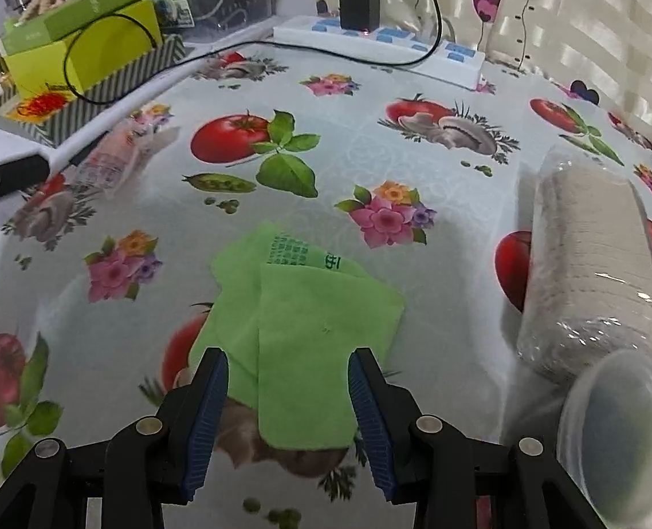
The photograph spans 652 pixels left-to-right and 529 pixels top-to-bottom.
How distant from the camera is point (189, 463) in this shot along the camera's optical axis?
6.6 centimetres

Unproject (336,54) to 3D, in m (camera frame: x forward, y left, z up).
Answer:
(0.361, -0.018, 0.245)

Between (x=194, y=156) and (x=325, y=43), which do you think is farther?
(x=325, y=43)

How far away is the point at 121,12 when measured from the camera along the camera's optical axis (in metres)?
0.297

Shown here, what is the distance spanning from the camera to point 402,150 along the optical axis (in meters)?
0.250

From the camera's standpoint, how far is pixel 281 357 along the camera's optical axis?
15.6cm

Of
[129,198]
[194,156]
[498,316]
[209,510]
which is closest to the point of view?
[209,510]

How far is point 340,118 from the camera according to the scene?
10.82 inches

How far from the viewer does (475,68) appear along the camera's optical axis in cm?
30.5

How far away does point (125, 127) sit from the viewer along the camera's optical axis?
0.758 feet

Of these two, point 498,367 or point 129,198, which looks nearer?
point 498,367

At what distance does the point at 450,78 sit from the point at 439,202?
0.201 m

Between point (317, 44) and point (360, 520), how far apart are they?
0.445 metres

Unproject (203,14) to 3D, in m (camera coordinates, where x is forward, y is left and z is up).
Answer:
(0.397, 0.167, 0.369)

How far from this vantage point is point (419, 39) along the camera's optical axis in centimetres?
34.3

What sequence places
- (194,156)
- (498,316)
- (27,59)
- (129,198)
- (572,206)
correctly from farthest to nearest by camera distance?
(27,59) → (194,156) → (129,198) → (498,316) → (572,206)

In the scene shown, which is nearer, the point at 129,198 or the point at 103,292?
the point at 103,292

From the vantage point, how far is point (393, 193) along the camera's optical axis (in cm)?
22.3

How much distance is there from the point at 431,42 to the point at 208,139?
0.283m

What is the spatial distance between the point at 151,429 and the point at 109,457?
14 mm

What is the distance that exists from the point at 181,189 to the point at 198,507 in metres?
0.198

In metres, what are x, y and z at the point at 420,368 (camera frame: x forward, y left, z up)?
(0.158, -0.046, -0.049)

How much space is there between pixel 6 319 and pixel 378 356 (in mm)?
241
